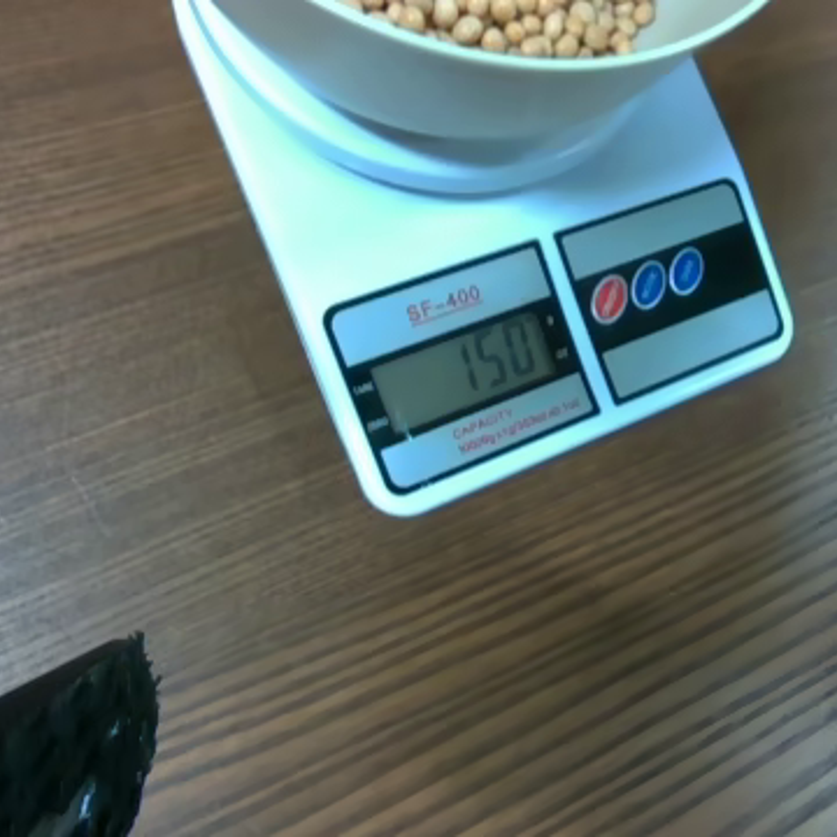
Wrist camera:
From one end to the other, the grey display at (487, 361) is roughly 0.05 m.
The grey display at (487, 361) lies at roughly 0.22 m from the camera.
From the image, the width of the grey display at (487, 361) is estimated at 0.02 m.
From the lens, the scale at (533, 289) is about 0.22 m away.
Measured point to point, the scale at (533, 289) and the bowl at (435, 89) are 0.08 m apart.
